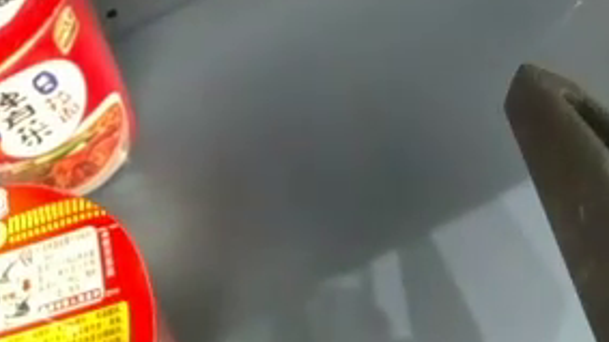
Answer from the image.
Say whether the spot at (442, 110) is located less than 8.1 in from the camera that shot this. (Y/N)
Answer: N
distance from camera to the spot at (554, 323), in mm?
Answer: Close to 255 mm.
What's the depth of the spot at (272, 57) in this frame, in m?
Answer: 0.324 m or so.
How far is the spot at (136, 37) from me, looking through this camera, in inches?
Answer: I'd estimate 13.5 in.
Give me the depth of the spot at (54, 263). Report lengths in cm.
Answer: Its depth is about 16.5 cm.
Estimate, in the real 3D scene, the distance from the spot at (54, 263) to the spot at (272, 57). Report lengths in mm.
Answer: Somewhere around 181 mm.
